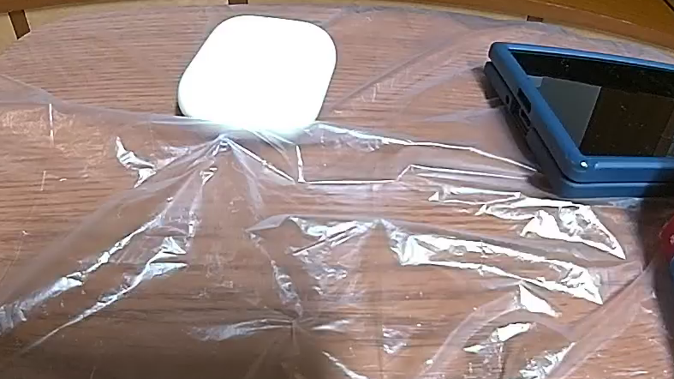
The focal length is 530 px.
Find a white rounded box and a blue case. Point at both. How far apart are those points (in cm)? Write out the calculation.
White rounded box: pixel (257, 81), depth ≈ 15.5 cm
Blue case: pixel (630, 114), depth ≈ 15.0 cm
Difference in the image plane ≈ 12.9 cm
Depth difference = 15.5 − 15.0 = 0.5 cm
Total distance = √(difference in the image plane² + depth difference²) = √(12.9² + 0.5²) = 12.9 cm
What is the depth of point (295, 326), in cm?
12.4
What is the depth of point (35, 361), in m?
0.117
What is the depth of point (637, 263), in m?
0.134
